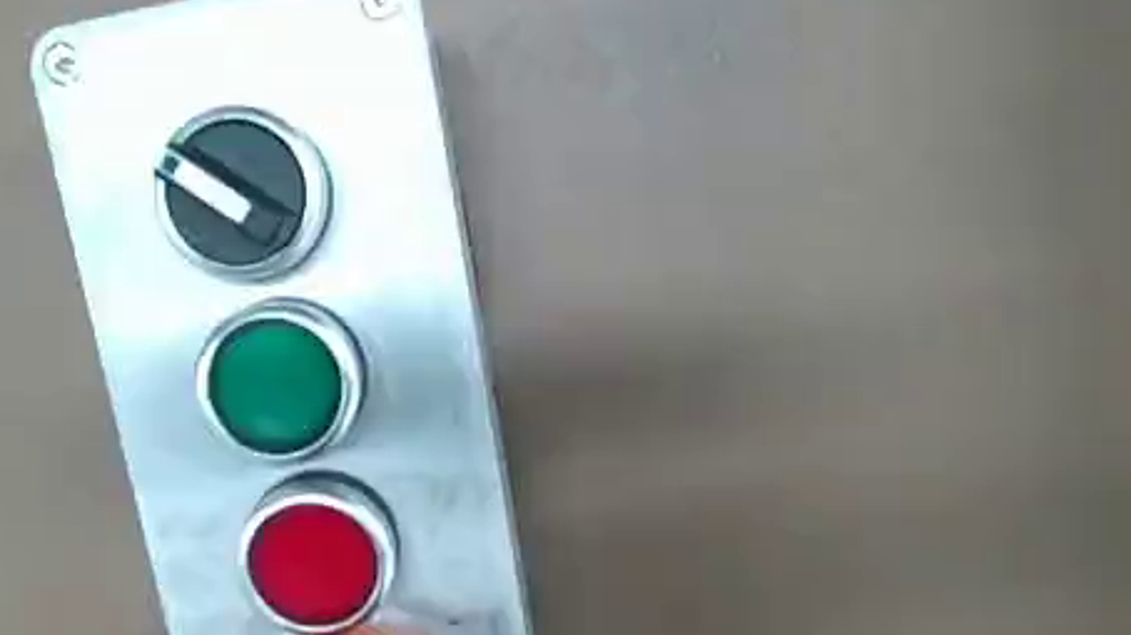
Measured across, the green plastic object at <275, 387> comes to 1 inch.
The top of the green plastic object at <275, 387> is 3 inches above the work surface.
